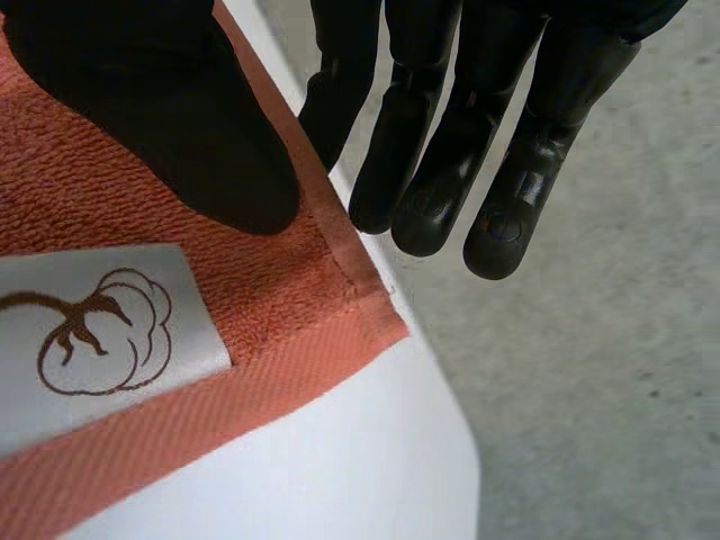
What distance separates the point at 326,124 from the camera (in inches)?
6.13

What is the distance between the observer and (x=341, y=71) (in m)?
0.153

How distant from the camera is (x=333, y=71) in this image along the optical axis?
6.04 inches
